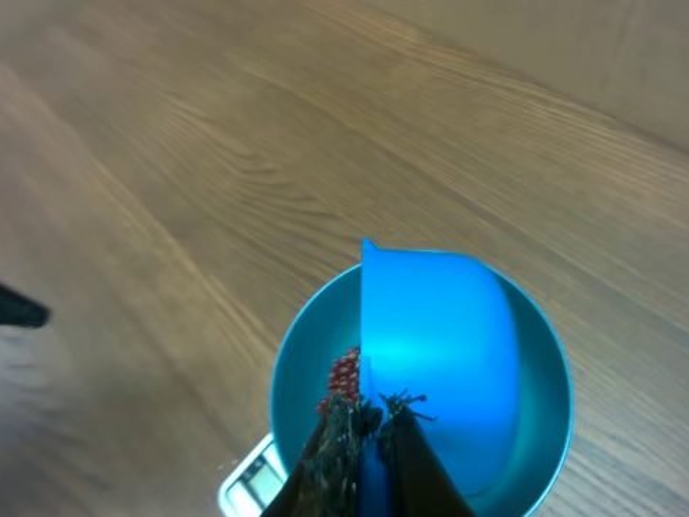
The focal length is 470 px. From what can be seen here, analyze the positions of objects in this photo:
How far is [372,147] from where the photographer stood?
1.570 feet

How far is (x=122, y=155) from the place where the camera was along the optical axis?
0.55 metres

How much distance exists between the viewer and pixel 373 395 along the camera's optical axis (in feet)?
0.36

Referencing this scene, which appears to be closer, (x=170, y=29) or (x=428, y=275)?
(x=428, y=275)

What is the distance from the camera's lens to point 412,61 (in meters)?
0.53

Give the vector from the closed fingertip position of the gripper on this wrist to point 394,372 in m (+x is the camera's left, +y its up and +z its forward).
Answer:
(-0.004, 0.007, 0.017)

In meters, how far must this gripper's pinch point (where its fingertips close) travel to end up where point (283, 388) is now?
0.19

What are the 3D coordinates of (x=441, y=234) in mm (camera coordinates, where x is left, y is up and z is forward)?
(-87, 21, 411)

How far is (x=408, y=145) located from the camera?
0.47m

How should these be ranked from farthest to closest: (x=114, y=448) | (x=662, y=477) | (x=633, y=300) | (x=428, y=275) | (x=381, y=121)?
1. (x=381, y=121)
2. (x=114, y=448)
3. (x=633, y=300)
4. (x=662, y=477)
5. (x=428, y=275)

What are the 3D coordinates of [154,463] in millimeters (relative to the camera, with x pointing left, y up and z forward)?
(145, -157, 370)

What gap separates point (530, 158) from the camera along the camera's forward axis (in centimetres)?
42.9

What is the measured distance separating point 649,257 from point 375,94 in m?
0.32

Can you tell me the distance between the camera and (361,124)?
1.634 ft

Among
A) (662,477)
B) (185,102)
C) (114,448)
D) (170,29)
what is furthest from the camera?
(170,29)

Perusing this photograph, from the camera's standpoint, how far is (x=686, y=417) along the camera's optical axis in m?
0.30

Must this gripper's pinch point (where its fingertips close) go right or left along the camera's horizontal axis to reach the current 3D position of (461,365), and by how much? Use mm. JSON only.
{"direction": "right", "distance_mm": 21}

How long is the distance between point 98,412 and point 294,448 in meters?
0.22

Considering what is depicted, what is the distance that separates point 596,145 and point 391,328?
39.7 centimetres

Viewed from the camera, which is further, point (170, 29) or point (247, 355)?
point (170, 29)

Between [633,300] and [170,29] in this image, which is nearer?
[633,300]

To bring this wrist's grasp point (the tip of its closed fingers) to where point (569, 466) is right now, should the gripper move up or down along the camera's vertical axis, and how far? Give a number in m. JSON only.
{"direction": "down", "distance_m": 0.106}

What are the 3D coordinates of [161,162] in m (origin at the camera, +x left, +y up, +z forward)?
(0.202, 0.106, 0.533)

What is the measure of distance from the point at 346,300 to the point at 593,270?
20.9cm

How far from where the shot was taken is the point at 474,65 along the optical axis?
504 mm

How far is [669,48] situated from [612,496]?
1.114 feet
